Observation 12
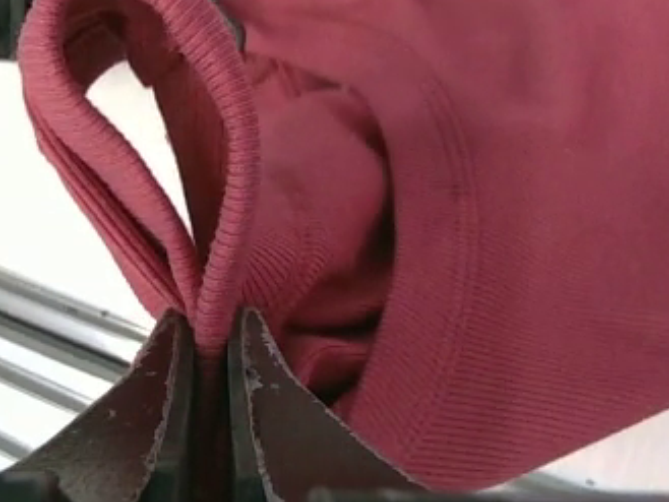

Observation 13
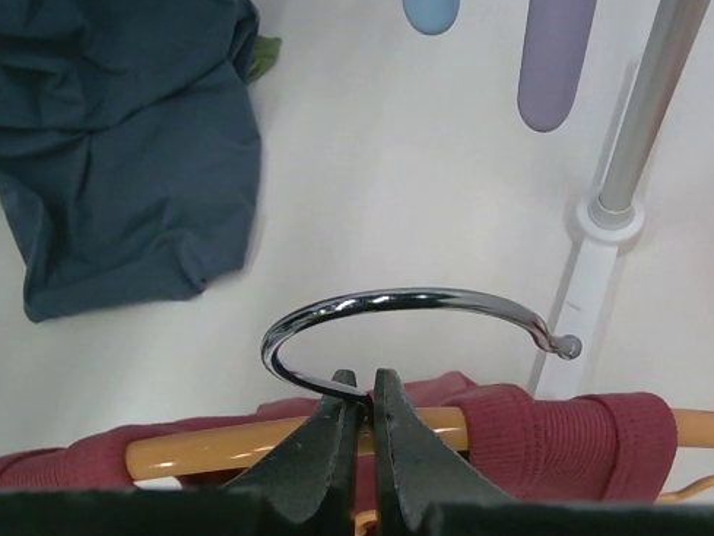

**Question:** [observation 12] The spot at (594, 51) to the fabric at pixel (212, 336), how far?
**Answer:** 0.169 metres

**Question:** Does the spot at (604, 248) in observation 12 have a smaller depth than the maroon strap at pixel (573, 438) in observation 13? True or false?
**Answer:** false

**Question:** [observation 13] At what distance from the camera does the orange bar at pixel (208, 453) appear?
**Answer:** 0.150 metres

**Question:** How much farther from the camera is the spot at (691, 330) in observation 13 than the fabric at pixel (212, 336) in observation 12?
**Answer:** 0.314 metres

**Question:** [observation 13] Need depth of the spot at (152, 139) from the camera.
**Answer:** 0.545 metres

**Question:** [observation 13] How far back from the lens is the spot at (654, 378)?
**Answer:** 0.421 metres

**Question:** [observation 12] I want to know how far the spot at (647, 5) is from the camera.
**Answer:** 0.238 metres

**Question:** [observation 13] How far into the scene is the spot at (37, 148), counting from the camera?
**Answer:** 0.526 metres

